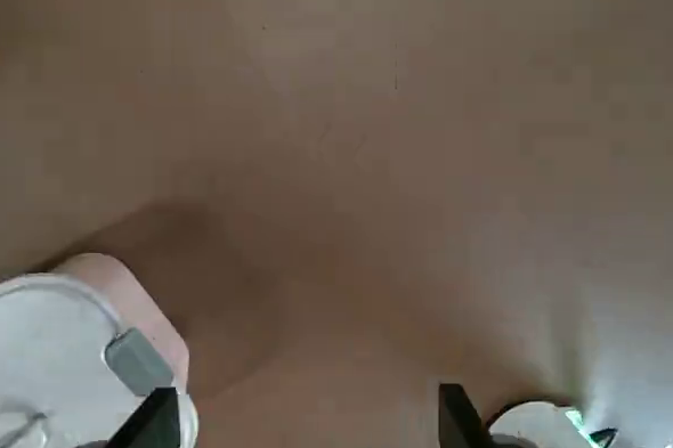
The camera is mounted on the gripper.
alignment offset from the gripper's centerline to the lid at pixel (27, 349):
left 25.2 cm, then down 6.8 cm
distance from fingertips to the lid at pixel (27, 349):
33.2 cm
